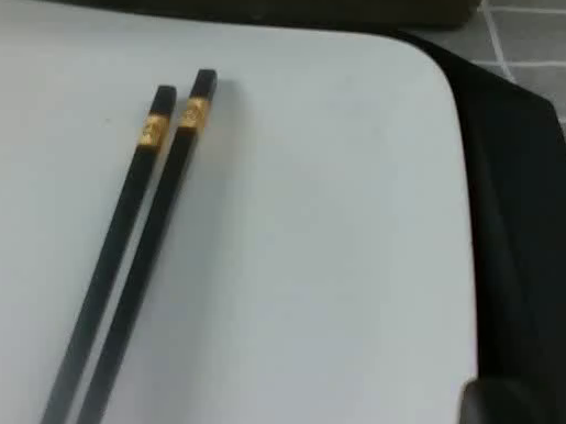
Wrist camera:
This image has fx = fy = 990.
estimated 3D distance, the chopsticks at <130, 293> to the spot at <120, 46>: 4.7 inches
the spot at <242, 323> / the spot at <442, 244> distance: 2.6 inches
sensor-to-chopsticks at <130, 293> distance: 11.1 inches
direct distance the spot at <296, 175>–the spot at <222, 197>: 1.0 inches
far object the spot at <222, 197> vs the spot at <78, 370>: the spot at <222, 197>
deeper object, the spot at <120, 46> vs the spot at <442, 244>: the spot at <120, 46>
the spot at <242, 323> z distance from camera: 10.9 inches
